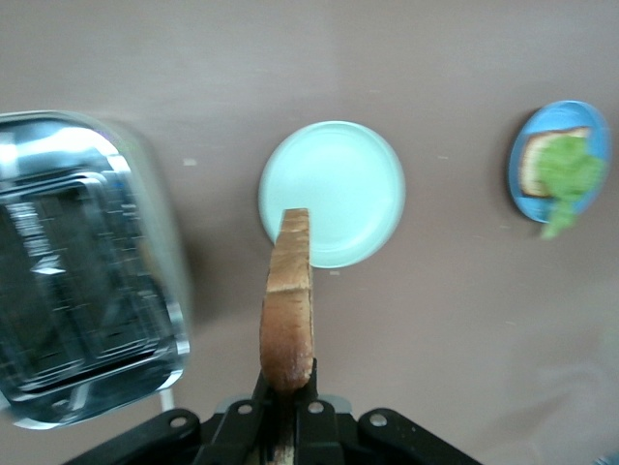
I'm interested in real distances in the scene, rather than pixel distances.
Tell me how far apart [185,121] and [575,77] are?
2.031 ft

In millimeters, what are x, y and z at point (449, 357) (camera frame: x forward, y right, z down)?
(672, 246, 218)

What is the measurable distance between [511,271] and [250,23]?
22.83 inches

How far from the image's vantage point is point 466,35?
0.534m

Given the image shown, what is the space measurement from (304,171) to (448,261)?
293 mm

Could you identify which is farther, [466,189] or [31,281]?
[466,189]

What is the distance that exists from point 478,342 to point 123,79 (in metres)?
0.691

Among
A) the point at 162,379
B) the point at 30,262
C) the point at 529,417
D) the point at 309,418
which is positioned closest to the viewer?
the point at 309,418

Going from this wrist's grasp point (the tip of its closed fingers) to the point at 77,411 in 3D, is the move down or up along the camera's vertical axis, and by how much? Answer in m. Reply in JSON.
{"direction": "down", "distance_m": 0.085}

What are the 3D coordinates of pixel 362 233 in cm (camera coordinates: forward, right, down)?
(54.8, 7.2, -0.4)

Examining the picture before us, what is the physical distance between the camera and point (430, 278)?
0.619 meters

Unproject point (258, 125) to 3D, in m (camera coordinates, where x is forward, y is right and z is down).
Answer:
(0.479, -0.069, -0.142)

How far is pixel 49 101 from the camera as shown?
1.333 feet

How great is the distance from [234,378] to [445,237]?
1.298ft

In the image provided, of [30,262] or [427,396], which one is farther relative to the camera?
[427,396]

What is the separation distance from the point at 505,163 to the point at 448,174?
0.111 meters

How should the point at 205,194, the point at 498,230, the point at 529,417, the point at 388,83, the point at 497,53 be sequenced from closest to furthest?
the point at 205,194 < the point at 388,83 < the point at 497,53 < the point at 498,230 < the point at 529,417

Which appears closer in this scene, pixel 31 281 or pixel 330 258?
pixel 31 281

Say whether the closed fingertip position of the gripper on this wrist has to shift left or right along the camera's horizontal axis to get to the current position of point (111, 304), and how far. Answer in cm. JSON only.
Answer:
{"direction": "left", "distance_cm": 15.8}

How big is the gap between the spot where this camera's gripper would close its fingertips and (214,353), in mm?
408

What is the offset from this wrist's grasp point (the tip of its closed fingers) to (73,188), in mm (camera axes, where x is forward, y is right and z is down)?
(111, -167, -98)

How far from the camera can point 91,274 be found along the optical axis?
30.4 cm

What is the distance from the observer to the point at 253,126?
0.477 meters

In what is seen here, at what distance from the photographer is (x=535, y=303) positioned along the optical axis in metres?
0.705

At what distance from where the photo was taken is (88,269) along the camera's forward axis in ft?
0.991

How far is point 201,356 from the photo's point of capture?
0.532 metres

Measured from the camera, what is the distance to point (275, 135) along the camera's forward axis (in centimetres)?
48.8
